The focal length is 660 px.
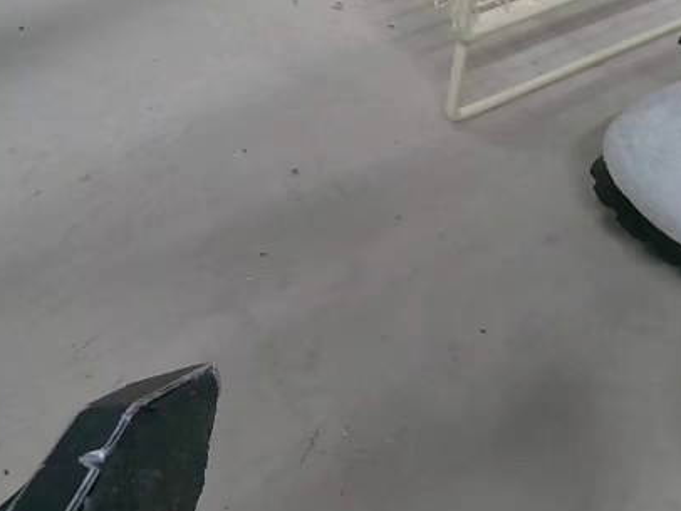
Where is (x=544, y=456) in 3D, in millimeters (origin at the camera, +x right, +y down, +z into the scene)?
(50, 50, 155)

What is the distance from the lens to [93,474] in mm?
66

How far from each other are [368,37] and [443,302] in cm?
13.2

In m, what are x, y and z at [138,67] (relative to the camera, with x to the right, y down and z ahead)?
(-0.075, -0.070, 0.260)

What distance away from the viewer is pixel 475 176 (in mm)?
219

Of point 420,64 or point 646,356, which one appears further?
point 420,64

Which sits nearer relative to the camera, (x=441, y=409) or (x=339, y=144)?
(x=441, y=409)

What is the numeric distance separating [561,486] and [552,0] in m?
0.168

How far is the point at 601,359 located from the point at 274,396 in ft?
0.292

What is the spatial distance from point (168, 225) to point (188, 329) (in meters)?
0.040

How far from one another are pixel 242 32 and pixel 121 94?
55 mm

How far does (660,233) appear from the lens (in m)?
0.201

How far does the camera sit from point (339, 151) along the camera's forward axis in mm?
228

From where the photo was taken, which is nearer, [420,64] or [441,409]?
[441,409]

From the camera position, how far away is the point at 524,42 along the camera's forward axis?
26.4 centimetres

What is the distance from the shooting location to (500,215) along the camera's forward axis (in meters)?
0.208

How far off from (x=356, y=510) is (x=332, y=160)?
0.391ft

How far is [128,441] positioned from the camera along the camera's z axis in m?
0.072

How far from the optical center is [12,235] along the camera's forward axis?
210 mm

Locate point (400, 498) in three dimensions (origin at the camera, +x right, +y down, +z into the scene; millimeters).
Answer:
(14, 57, 150)

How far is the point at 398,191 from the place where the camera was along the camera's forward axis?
0.706 ft
